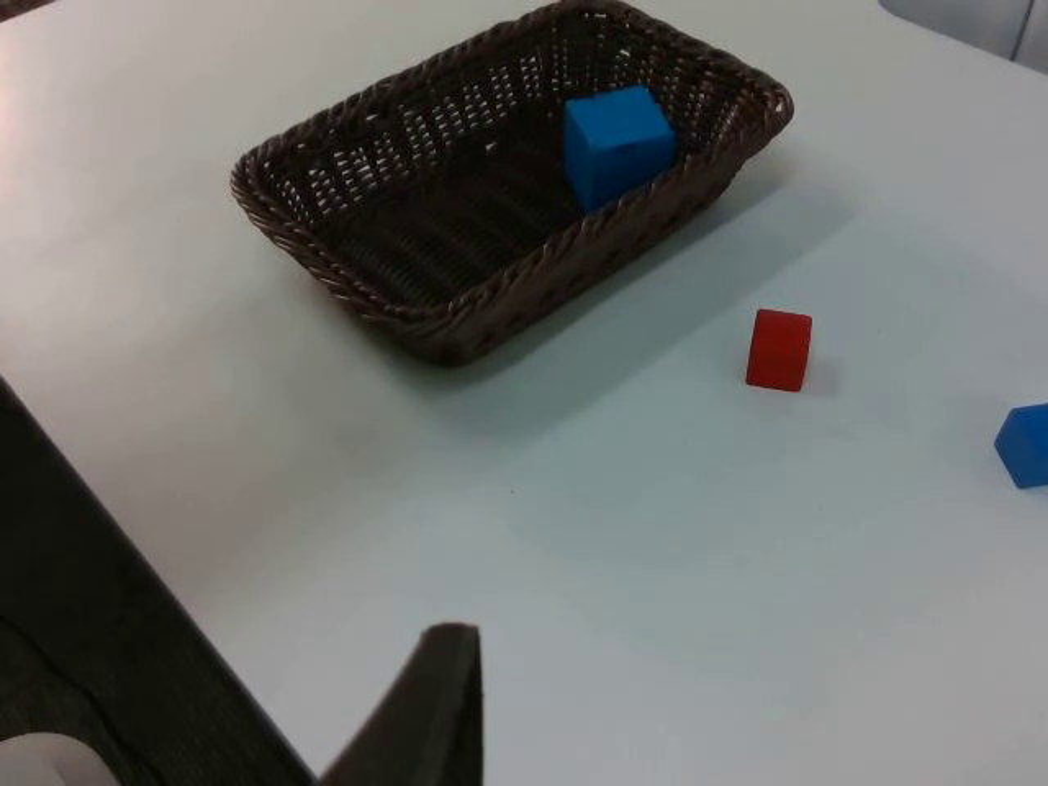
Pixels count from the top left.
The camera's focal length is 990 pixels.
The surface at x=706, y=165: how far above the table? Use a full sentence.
Relative to the table, the height of the surface at x=706, y=165 is 6.5 centimeters.
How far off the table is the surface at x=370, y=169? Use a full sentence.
Relative to the table, the height of the surface at x=370, y=169 is 3.3 centimeters.
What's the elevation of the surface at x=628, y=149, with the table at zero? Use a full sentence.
Relative to the table, the height of the surface at x=628, y=149 is 6.1 centimeters.
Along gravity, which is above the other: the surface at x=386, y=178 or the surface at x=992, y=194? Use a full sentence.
The one that's higher is the surface at x=386, y=178.
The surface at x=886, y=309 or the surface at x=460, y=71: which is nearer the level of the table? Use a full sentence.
The one that's lower is the surface at x=886, y=309.
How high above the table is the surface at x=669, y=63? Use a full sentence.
Relative to the table, the height of the surface at x=669, y=63 is 5.5 centimeters.
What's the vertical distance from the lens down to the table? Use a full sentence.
The camera is 38.6 centimeters above the table.
